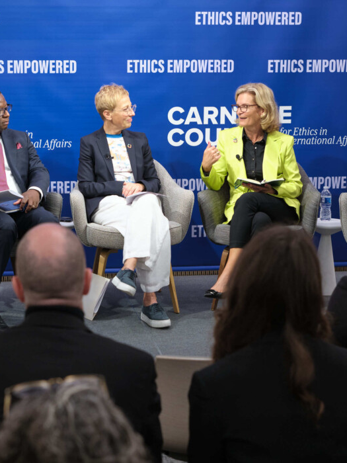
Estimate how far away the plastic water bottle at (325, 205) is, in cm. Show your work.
Edges: (325, 186), (325, 220)
True size: about 24.8 cm
Size in the image = 220 - 186 = 34 px
Focal length: about 680 px
Depth = focal length * true size / size in the image = 680 * 24.8 / 34 = 496.0 cm
